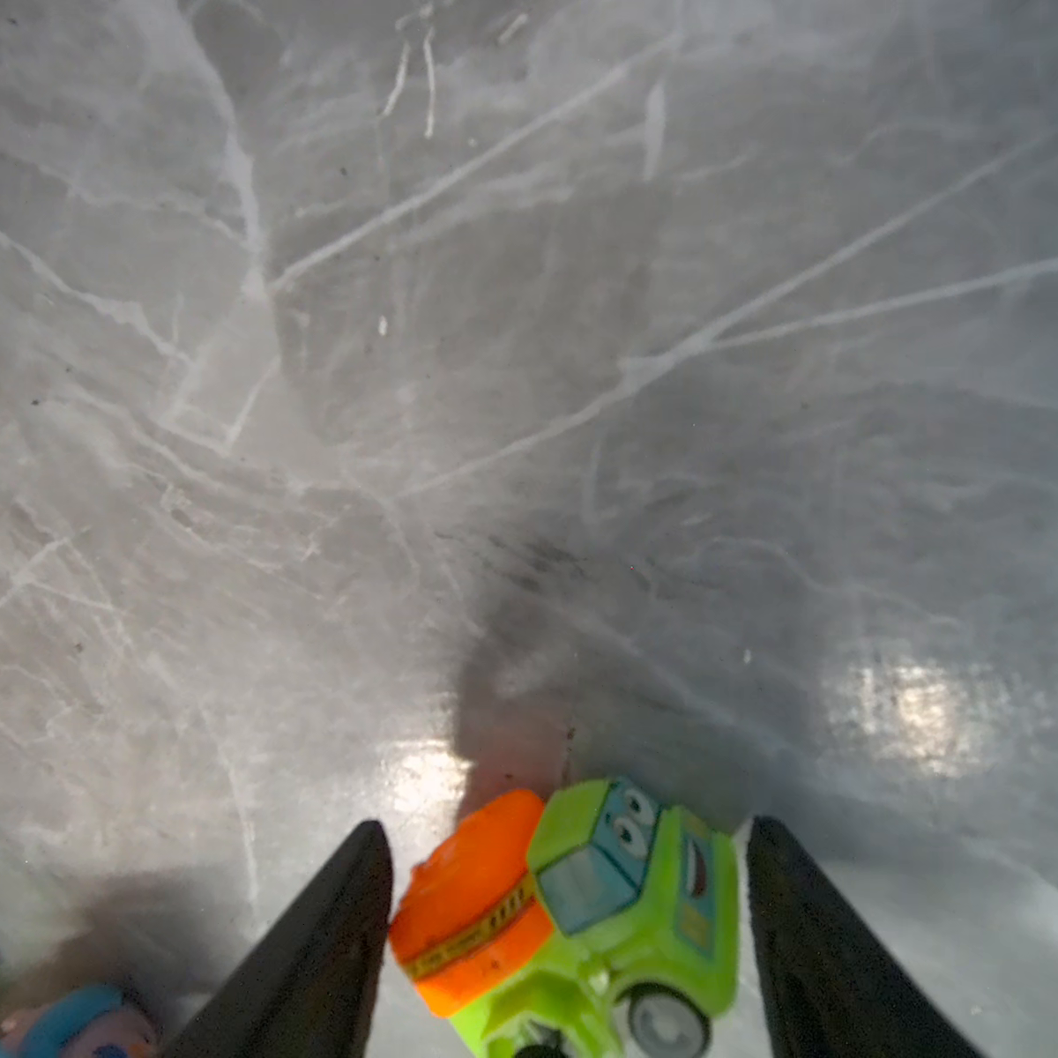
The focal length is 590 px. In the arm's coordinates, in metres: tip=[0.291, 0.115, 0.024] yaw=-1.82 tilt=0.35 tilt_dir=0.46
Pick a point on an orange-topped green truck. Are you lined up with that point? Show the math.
Orange-topped green truck: pixel (593, 906)
Spot straight below the gripper: (561, 851)
Offset right in the picture: about 0.007 m
Offset up in the picture: about 0.002 m
Picture right, in the arm's axes = (cos(yaw), sin(yaw)) = (cos(-1.82), sin(-1.82)) = (-0.247, -0.969)
Picture up, in the arm's axes = (-sin(yaw), cos(yaw)) = (0.969, -0.247)
Move = offset right * picture right + offset up * picture up = 0.007 * (-0.247, -0.969) + 0.002 * (0.969, -0.247) = (0.000, -0.007) m
Goal = tip + move = (0.291, 0.115) + (0.000, -0.007) = (0.291, 0.108) m
Length of the move = sqrt(0.000^2 + (-0.007)^2) = 0.007 m
Lined up (within 0.02 m)? 0.007 < 0.02, so yes
